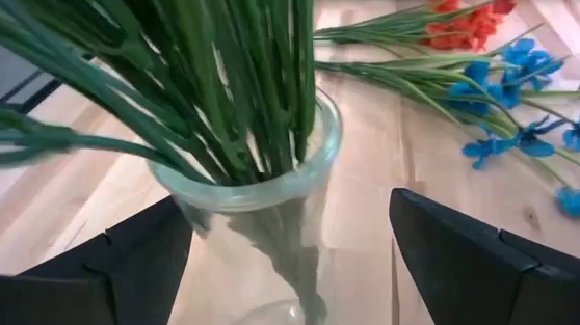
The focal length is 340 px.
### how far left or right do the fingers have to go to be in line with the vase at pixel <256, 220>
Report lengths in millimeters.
14 millimetres left

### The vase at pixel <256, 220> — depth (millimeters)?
90 millimetres

